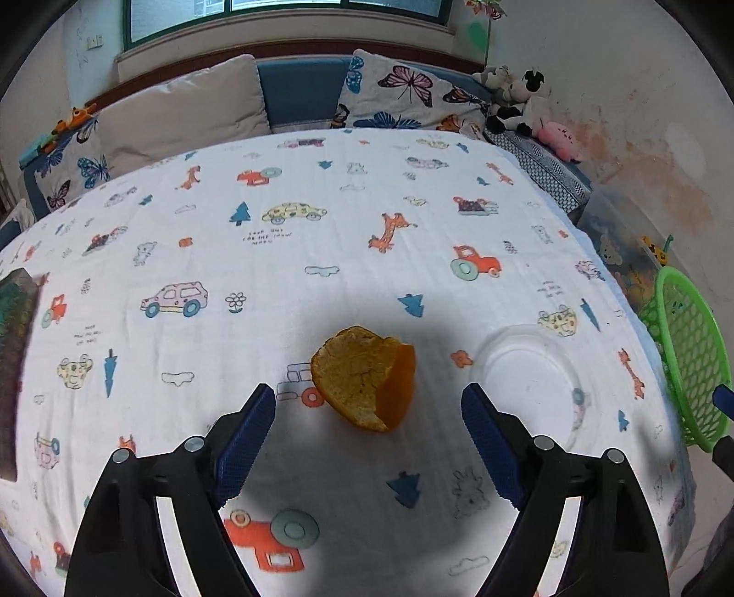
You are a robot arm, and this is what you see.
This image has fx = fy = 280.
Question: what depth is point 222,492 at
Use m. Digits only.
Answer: 0.058

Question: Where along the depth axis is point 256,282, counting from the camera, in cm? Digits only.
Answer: 17.1

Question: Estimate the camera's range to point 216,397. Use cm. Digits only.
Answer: 12.8

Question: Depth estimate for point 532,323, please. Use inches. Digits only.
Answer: 7.0

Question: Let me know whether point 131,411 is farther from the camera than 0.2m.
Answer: Nope

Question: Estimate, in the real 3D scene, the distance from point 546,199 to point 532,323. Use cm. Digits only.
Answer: 23.2

